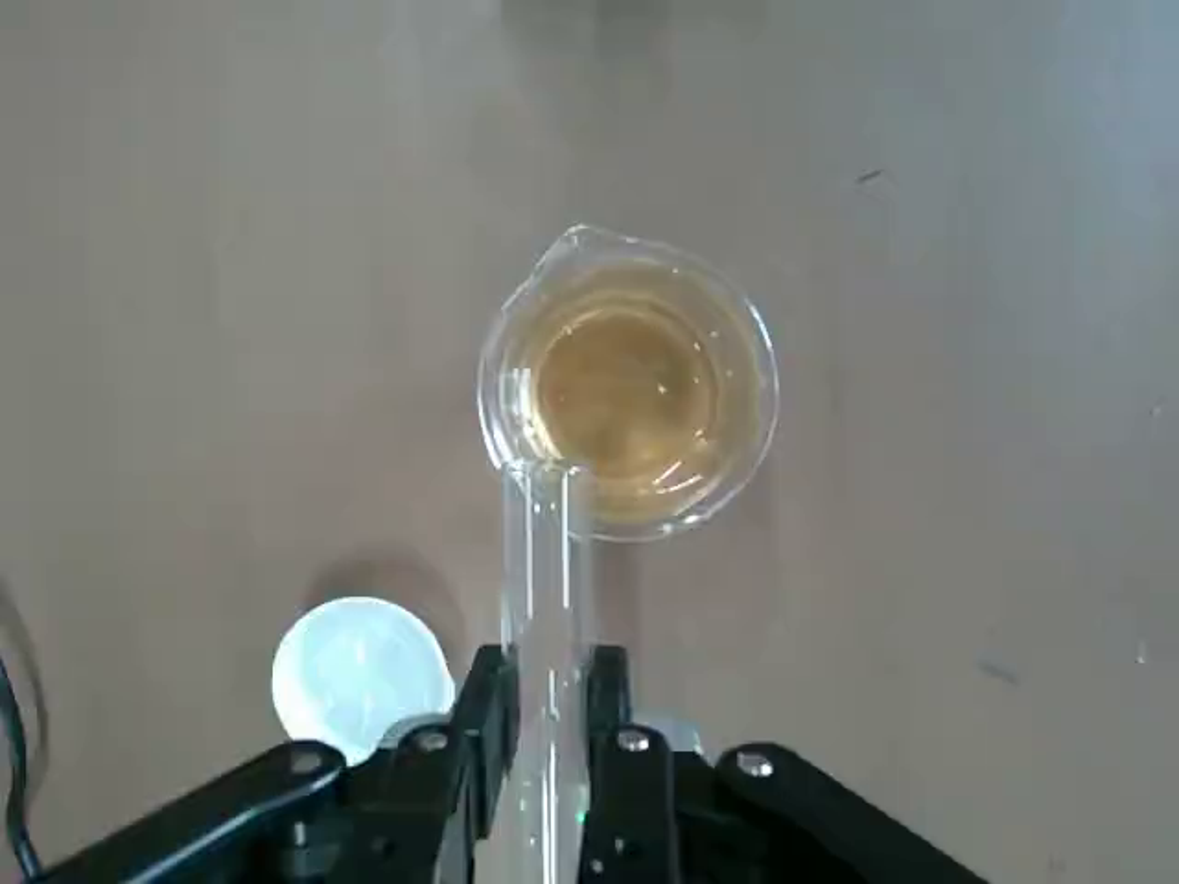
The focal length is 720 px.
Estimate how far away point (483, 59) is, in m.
0.275
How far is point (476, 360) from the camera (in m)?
0.282
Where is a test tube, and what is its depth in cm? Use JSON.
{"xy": [546, 560], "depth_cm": 14.5}
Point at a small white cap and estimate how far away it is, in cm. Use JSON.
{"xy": [358, 662], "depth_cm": 27.0}
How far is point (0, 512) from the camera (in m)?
0.288
